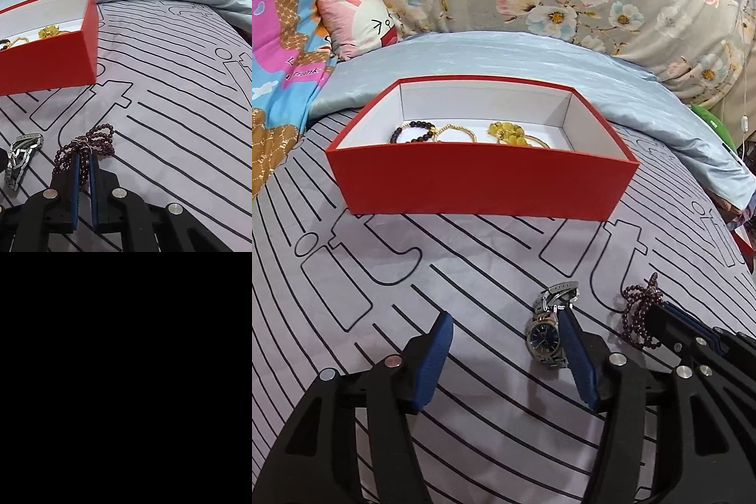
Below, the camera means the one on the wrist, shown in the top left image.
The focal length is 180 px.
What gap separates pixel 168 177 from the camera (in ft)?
0.445

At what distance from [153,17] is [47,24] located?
0.196 metres

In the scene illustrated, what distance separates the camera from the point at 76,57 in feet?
0.511

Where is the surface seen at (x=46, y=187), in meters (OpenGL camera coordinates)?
(-0.063, -0.053, -0.134)

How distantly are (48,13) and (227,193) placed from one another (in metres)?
0.363

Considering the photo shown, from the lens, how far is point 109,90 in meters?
0.183

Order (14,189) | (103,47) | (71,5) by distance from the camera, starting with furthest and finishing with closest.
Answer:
(71,5)
(103,47)
(14,189)

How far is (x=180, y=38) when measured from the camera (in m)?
0.227

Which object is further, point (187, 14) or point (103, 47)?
point (187, 14)

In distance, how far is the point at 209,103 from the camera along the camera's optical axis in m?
0.166

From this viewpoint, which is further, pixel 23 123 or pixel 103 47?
pixel 103 47

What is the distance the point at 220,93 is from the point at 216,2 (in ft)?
0.969

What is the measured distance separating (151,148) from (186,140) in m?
0.032

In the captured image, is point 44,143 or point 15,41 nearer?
point 44,143

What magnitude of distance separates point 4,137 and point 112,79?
0.133m

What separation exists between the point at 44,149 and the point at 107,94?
3.26 inches

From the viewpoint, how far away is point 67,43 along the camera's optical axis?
14.0 cm

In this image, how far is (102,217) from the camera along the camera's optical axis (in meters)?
0.064

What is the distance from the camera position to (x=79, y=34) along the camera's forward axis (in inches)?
5.32

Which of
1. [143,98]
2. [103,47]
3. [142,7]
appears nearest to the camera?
[143,98]

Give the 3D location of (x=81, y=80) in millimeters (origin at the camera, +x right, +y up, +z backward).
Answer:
(-46, 48, -181)

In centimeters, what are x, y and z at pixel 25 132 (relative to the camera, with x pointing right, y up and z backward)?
(-10.0, -0.8, -16.0)

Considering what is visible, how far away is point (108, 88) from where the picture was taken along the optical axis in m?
0.184
